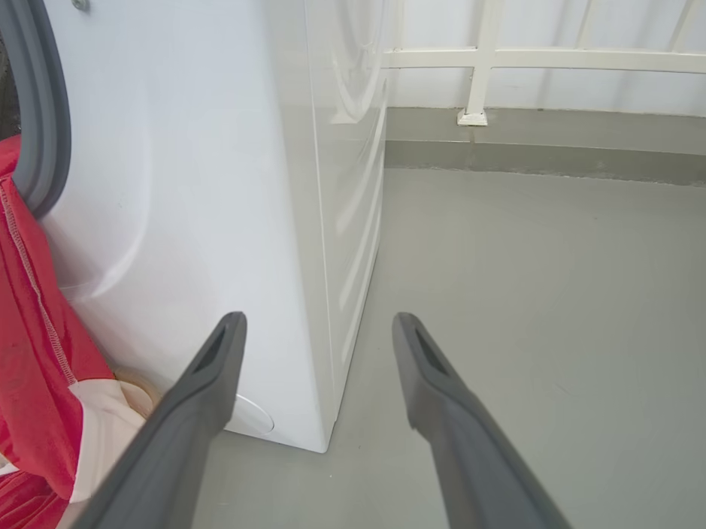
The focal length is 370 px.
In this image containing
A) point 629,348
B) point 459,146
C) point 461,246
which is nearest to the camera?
point 629,348

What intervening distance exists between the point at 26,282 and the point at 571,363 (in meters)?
0.572

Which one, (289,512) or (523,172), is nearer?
(289,512)

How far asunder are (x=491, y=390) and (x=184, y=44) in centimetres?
45.7

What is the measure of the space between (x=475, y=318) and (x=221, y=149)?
0.461m

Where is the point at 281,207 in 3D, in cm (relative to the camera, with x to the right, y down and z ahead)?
(-3.6, -2.9, 18.3)

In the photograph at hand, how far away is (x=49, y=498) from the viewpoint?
0.929 ft

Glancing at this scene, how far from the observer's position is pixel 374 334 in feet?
1.707

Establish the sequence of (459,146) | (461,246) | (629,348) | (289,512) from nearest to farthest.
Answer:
(289,512) < (629,348) < (461,246) < (459,146)

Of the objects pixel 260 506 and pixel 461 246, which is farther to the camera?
pixel 461 246

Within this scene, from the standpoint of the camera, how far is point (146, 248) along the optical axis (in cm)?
22.5

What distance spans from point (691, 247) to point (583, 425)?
43.6 cm

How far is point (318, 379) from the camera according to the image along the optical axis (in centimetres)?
29.8

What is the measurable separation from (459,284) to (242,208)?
1.543ft

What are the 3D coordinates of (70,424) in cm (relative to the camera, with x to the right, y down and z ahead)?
(-22.6, 12.9, 26.6)

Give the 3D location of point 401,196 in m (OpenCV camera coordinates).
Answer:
(0.102, -0.143, 0.790)

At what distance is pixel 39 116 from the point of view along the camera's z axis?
185 millimetres

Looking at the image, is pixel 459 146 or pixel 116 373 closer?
pixel 116 373

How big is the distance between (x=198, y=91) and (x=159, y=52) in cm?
2.3

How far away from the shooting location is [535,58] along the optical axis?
0.795 m

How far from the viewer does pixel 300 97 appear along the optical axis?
181 mm

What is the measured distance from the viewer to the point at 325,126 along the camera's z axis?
0.750ft

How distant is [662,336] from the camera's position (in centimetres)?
51.2
